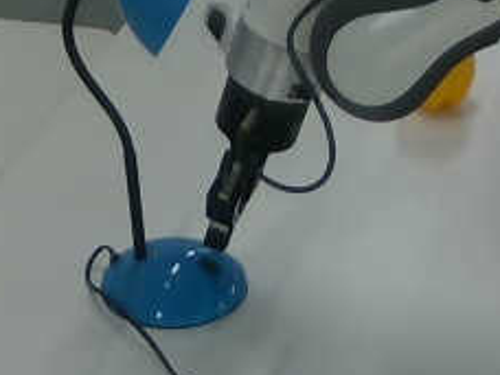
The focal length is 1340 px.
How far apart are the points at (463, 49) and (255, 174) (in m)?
0.269
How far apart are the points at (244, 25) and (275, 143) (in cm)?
10.5
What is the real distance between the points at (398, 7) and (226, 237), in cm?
33.8
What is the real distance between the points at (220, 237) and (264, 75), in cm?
18.4
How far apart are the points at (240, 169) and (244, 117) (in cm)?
4.9
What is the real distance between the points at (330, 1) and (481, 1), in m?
0.155
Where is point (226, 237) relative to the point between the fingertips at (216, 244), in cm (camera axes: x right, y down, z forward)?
0.9, -0.5, -1.7
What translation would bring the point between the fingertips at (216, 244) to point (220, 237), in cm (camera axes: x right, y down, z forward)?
0.3, -0.4, -2.3
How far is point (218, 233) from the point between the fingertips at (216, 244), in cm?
2.6
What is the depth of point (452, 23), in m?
0.924
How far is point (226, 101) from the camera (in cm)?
112.6
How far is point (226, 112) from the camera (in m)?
1.128
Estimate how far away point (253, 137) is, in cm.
112.2
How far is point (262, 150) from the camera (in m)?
1.130
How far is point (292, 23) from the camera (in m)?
1.051
